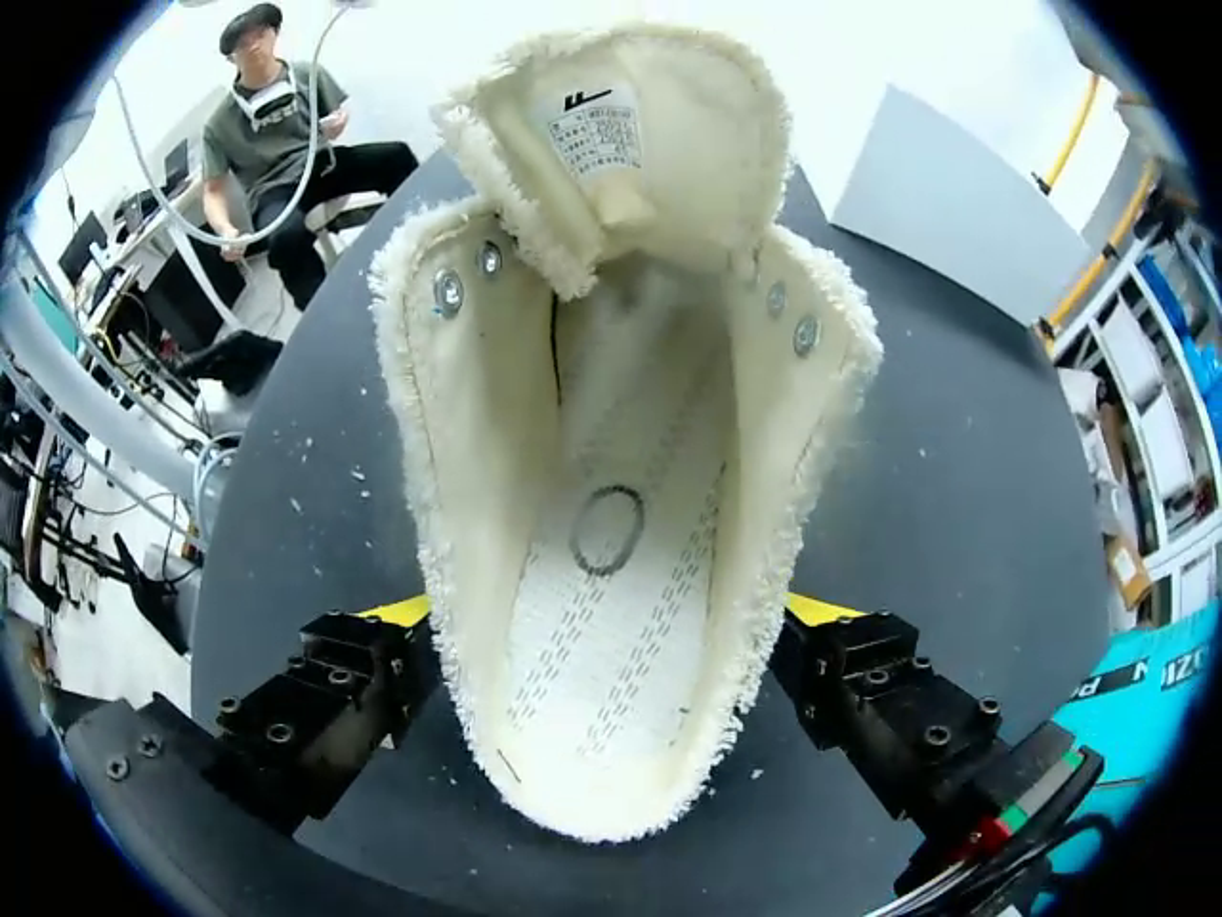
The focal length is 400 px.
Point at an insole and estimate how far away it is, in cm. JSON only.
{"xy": [613, 593], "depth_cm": 12.3}
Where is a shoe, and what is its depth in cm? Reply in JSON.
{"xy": [631, 367], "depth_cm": 16.4}
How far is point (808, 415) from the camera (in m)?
0.07
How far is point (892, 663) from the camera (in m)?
0.06
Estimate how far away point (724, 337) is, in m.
0.17
